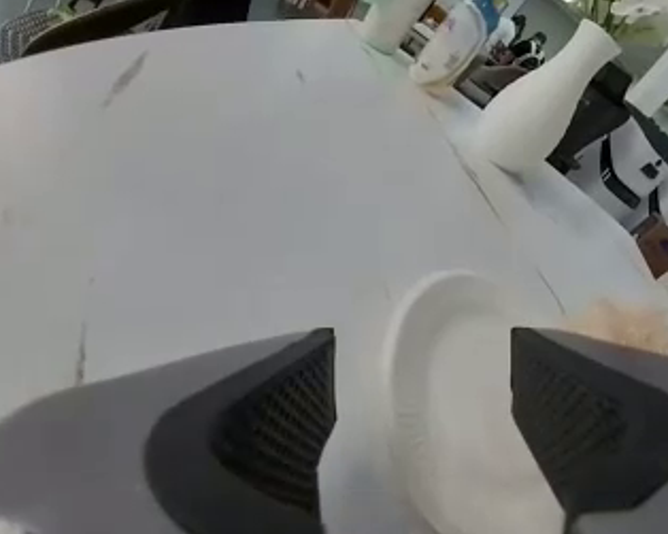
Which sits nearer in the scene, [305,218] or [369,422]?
[369,422]

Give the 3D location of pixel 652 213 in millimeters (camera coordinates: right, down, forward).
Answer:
(2146, -228, 1517)

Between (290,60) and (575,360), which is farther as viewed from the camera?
(290,60)

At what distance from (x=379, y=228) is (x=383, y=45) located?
35.5 cm

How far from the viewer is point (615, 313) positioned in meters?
0.114

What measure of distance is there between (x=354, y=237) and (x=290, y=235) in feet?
0.122

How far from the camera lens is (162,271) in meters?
0.130

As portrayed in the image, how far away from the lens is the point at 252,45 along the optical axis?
0.819 feet

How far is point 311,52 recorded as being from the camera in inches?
11.58

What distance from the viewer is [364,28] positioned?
0.382 metres

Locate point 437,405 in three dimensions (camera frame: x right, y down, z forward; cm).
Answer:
(4.4, 6.6, 14.5)

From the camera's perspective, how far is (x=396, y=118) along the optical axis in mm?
292

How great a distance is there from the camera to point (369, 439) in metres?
0.127

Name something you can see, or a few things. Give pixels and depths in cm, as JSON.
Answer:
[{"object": "plate", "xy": [456, 360], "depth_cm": 16.4}]

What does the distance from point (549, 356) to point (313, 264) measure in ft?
0.372

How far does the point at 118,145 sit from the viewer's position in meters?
0.145

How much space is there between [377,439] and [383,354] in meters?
0.037

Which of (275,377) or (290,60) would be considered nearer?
(275,377)
